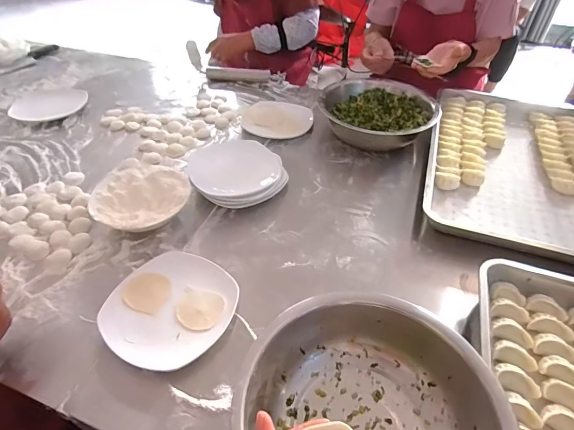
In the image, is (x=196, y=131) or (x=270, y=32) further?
(x=270, y=32)

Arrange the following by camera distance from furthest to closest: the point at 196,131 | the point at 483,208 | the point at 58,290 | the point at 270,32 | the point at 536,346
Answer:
1. the point at 270,32
2. the point at 196,131
3. the point at 483,208
4. the point at 58,290
5. the point at 536,346

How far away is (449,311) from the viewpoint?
1.942 feet

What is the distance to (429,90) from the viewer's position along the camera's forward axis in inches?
44.23

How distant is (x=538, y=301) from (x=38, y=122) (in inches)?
45.23

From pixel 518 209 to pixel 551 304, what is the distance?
24.2 cm

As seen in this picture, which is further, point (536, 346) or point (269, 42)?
point (269, 42)

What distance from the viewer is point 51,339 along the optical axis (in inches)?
20.03

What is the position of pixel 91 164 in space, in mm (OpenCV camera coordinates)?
(-439, -113, 811)

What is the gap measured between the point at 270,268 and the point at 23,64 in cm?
120.4

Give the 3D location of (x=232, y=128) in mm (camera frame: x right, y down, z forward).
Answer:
(-141, -222, 928)

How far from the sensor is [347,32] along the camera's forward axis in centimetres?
138.2

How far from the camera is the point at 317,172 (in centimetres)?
80.7

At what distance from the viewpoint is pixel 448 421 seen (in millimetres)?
431

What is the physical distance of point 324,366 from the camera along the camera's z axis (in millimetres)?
487

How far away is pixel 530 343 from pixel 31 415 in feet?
2.339

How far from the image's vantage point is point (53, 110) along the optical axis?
0.966 metres

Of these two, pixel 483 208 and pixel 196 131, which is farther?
pixel 196 131

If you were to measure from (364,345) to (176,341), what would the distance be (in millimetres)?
262

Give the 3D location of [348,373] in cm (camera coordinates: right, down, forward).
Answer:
(8.2, 21.3, 48.6)

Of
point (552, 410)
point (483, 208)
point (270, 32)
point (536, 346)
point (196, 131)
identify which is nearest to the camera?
point (552, 410)

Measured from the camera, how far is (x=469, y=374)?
428 millimetres

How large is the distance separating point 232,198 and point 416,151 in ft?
1.558
